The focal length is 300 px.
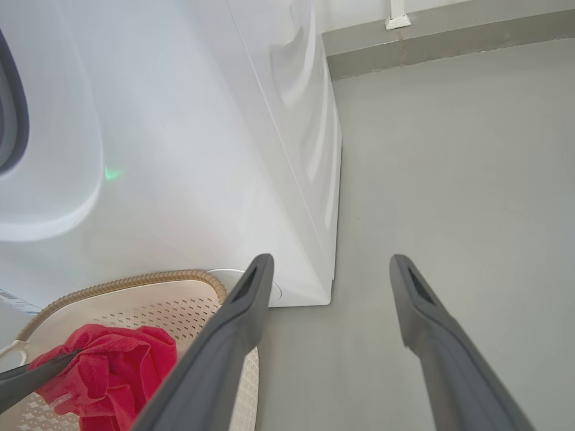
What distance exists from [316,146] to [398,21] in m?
0.79

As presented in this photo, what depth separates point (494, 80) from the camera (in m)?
0.71

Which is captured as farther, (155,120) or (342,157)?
(342,157)

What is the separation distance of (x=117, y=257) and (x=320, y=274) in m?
0.24

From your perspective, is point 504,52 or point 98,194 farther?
point 504,52

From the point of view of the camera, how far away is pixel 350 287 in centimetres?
44.5

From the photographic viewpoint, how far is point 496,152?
541 mm

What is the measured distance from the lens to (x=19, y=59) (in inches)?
8.75

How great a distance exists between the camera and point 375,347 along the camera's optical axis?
0.37 metres

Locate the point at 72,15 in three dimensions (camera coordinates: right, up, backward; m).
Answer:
(-0.117, 0.109, -0.176)

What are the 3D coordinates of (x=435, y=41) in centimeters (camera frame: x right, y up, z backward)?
(42.5, 50.4, -83.6)

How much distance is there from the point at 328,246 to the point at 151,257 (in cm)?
22.9

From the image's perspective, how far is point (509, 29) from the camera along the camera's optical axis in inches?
30.36

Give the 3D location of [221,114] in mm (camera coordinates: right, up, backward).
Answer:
(-43, 66, -206)

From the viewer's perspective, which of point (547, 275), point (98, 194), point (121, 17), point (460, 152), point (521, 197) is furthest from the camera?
point (460, 152)

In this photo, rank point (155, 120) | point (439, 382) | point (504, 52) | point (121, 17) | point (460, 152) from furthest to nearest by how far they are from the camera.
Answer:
point (504, 52) > point (460, 152) > point (155, 120) > point (121, 17) > point (439, 382)

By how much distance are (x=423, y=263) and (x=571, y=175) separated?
315 mm

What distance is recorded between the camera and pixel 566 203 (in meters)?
0.42

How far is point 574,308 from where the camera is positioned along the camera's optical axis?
1.055ft

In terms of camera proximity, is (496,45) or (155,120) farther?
(496,45)

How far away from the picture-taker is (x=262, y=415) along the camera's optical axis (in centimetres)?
36.1

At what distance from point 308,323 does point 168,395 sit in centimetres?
39.0

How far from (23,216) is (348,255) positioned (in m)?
0.43
